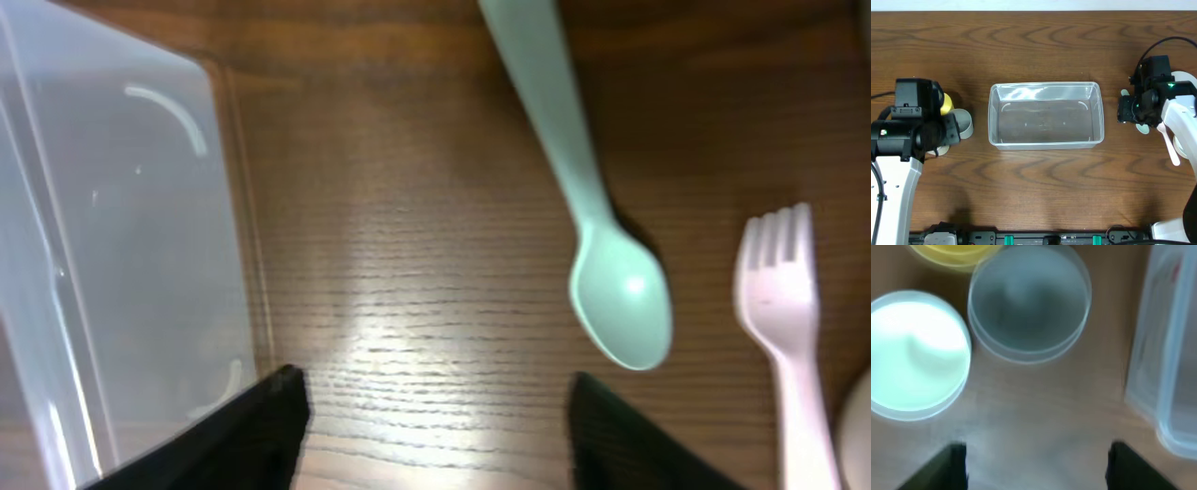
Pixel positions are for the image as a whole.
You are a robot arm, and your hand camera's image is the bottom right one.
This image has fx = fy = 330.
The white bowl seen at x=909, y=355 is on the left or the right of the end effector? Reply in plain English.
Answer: For the white bowl seen at x=909, y=355, it's left.
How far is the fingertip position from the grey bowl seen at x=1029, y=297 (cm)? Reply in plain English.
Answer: It measures 20.6 cm.
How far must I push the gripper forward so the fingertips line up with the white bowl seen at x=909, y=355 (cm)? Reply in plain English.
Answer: 16.8 cm from the fingertips.
